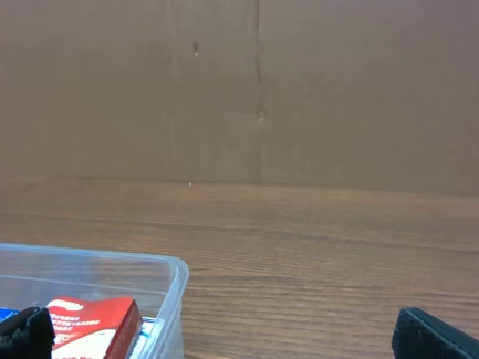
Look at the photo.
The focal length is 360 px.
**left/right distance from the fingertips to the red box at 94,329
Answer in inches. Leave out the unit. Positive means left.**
3.4

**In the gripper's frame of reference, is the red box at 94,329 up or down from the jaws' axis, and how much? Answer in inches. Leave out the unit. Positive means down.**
4.6

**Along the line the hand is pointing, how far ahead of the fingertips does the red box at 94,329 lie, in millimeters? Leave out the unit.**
116

